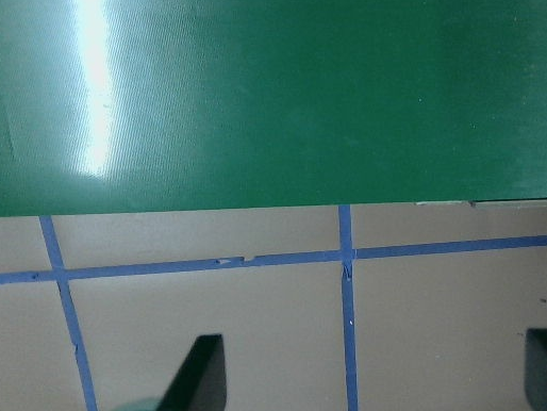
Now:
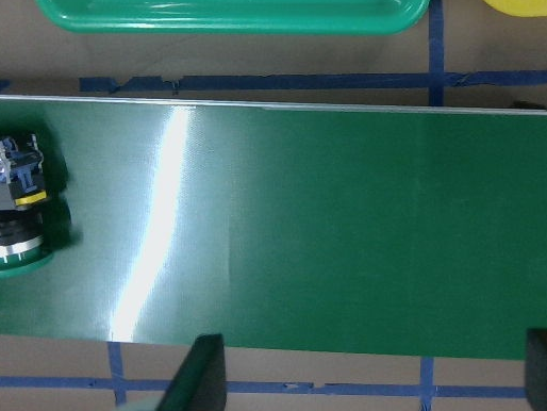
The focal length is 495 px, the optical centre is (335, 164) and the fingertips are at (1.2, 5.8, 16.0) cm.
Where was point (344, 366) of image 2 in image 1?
[270, 238]
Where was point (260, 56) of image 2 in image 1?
out of view
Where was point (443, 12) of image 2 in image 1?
out of view
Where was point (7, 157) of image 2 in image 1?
out of view
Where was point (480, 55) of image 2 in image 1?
out of view
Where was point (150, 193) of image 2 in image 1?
[80, 69]
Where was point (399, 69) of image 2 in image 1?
out of view
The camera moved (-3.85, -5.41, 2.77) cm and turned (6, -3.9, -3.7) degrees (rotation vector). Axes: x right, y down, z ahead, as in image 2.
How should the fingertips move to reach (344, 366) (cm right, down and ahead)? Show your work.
Same point in image 1: (270, 238)
Lens distortion: small
Corrected for the turn = (270, 238) rotated by (-6, 3.9, 3.7) degrees = (297, 288)
Parallax in y = 288 - 366 = -78 px
Pixels from centre = 288 - 164 = 124 px
Depth = (focal length × move down - pixels from centre × move ahead) / parallax = (495 × (-5.41) - 124 × 2.77) / (-78) = (-2677.95 - 343.48) / (-78) = -3021.43 / (-78) = 38.7 cm
Right of the camera = (x - centre x) × depth / focal length = (344 - 335) × 38.7 / 495 = 0.7 cm
Down from the camera = (y - centre y) × depth / focal length = (366 - 164) × 38.7 / 495 = 15.8 cm
Offset = (right, down, depth) - fingertips = (0.7, 15.8, 38.7) - (1.2, 5.8, 16.0) = (-0.5, 10.0, 22.7) cm
Would closing now pinch that exact spot? no
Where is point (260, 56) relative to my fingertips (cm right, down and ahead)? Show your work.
Same point in image 1: out of view, so can't triangulate
Depth ≈ 33.8 cm
Right of the camera = (x - centre x) × depth / focal length = (260 - 335) × 33.8 / 495 = -5.1 cm
Down from the camera = (y - centre y) × depth / focal length = (56 - 164) × 33.8 / 495 = -7.4 cm
Offset = (right, down, depth) - fingertips = (-5.1, -7.4, 33.8) - (1.2, 5.8, 16.0) = (-6.3, -13.2, 17.8) cm
Would closing now pinch that exact spot? no
